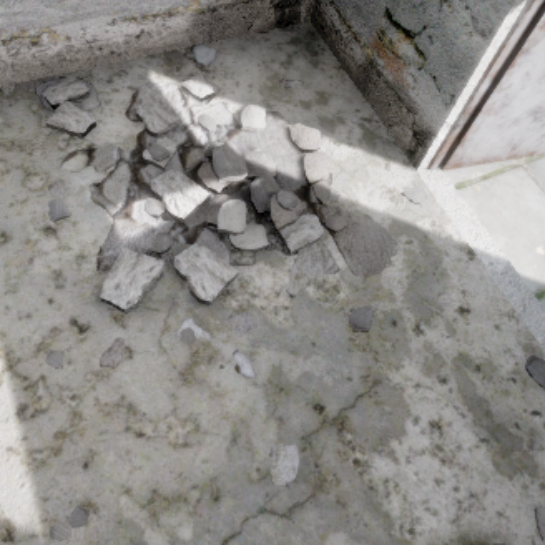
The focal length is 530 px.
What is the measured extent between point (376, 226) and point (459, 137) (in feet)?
2.94

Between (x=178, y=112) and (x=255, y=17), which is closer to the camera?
(x=178, y=112)

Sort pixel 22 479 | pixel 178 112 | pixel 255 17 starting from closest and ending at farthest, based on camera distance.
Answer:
pixel 22 479
pixel 178 112
pixel 255 17

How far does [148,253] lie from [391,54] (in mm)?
2241

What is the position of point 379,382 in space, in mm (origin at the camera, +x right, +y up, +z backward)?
(644, -629, -3269)

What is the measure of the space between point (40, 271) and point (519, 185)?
3.58 m

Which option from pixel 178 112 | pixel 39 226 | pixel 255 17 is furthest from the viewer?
pixel 255 17

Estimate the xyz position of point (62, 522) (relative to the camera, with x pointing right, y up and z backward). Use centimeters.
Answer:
(-100, -117, -280)

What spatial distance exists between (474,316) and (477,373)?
369 mm

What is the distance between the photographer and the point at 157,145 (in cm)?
370

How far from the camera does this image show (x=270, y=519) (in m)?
2.92

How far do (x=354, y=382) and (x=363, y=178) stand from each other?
4.93ft

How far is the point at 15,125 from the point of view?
374 cm

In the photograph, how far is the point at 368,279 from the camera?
3546mm

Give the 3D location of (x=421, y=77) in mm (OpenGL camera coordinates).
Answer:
(1039, 1369, -3508)

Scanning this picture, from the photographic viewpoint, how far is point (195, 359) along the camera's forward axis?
10.5 feet

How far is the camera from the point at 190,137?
386cm

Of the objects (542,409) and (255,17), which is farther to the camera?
(255,17)

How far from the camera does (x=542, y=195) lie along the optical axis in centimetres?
416

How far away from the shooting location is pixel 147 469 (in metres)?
2.94

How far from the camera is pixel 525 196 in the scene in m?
4.13

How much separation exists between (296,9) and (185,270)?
2.63 m

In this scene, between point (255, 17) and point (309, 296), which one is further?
point (255, 17)
